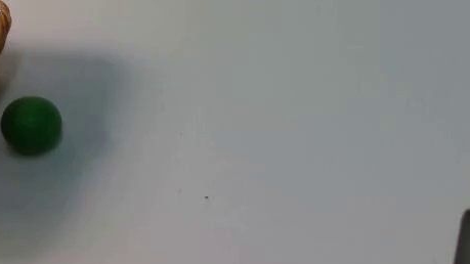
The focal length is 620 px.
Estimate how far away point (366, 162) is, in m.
0.477
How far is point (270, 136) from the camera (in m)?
0.497
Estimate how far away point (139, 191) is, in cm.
46.5
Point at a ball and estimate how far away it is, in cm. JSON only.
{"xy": [31, 125], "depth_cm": 47.3}
